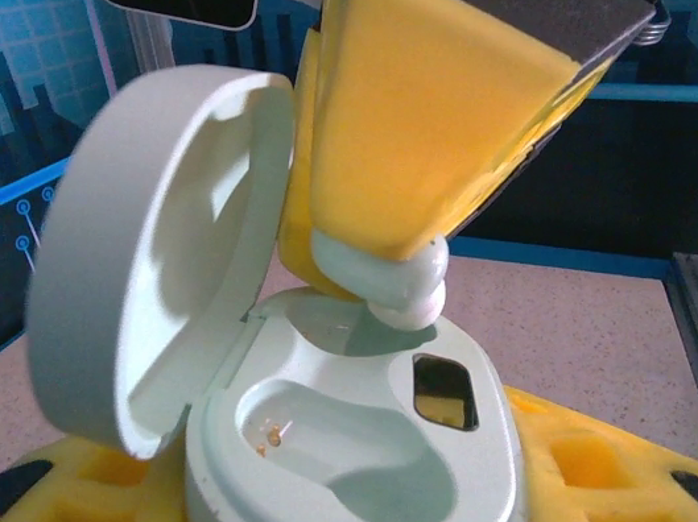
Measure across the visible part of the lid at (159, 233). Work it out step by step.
Actual size ≈ 4.0 cm
Edges: (87, 436), (220, 67)
Apparent size = √((220 − 87)² + (436 − 67)²) = 392 px
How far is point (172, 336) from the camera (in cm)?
7.2
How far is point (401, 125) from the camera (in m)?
0.066
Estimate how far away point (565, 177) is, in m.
0.651
